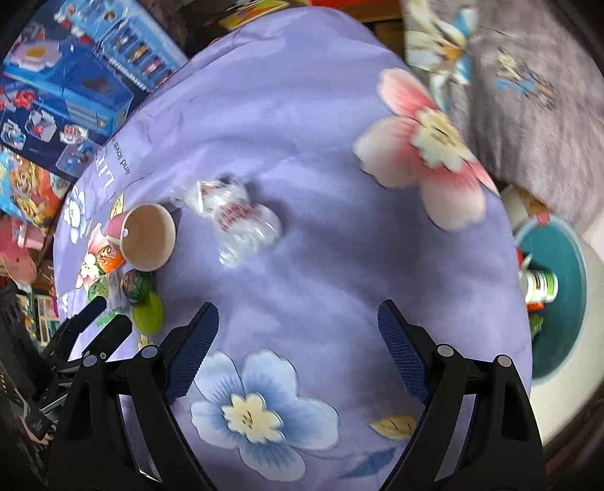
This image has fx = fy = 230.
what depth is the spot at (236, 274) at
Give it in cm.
Roughly 21.3 centimetres.
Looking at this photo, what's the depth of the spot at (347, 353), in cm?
Roughly 16.9 centimetres.
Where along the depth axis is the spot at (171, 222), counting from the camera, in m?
Roughly 0.237 metres.
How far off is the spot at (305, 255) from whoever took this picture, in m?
Roughly 0.196 metres.
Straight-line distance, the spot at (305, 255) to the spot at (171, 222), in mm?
Roughly 161 millimetres.
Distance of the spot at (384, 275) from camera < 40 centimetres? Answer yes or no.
Yes.
